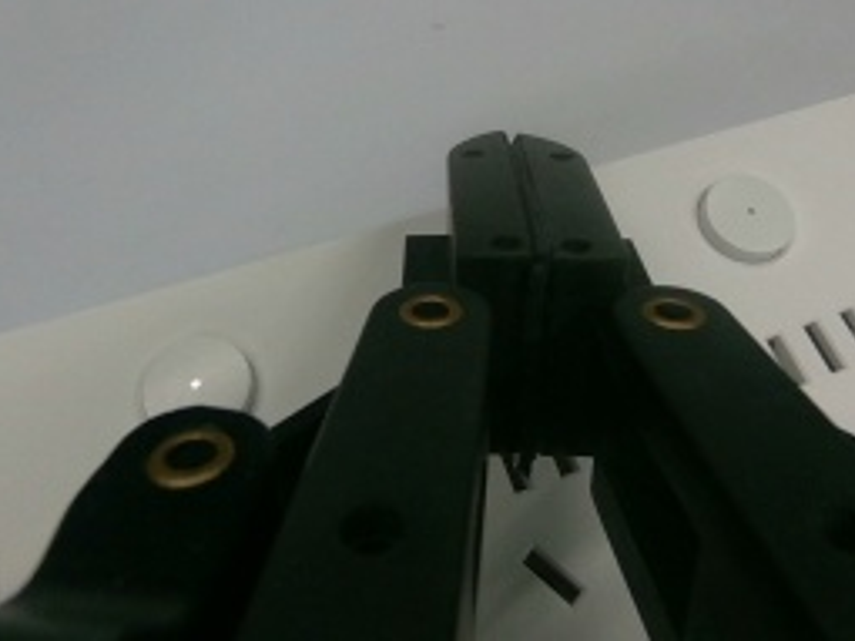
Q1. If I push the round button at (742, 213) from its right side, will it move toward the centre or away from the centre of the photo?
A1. Toward the centre

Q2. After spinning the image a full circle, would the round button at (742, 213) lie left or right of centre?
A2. Right

